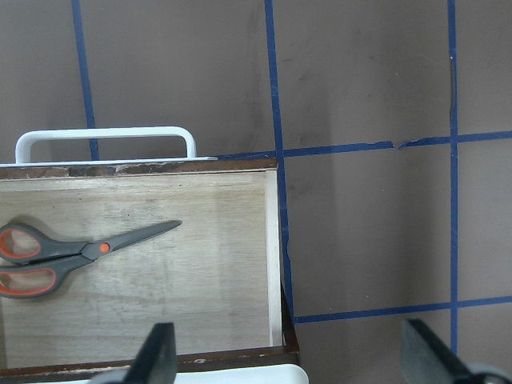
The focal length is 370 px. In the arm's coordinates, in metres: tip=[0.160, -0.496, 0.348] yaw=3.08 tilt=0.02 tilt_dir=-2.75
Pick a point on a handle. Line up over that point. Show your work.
Handle: at (33, 280)
Spot straight below the gripper: (266, 234)
Error right in the picture ≈ -0.238 m
Error up in the picture ≈ -0.045 m
Picture right, in the arm's axes = (cos(yaw), sin(yaw)) = (cos(3.08), sin(3.08)) = (-0.998, 0.062)
Picture up, in the arm's axes = (-sin(yaw), cos(yaw)) = (-0.062, -0.998)
Move = error right × picture right + error up × picture up = -0.238 × (-0.998, 0.062) + (-0.045) × (-0.062, -0.998) = (0.240, 0.030) m
New position = tip + move = (0.160, -0.496) + (0.240, 0.030) = (0.400, -0.466) m
Length of the move = √(0.240² + 0.030²) = 0.242 m
Lined up already (within 0.02 m)? 0.242 ≥ 0.02, so no
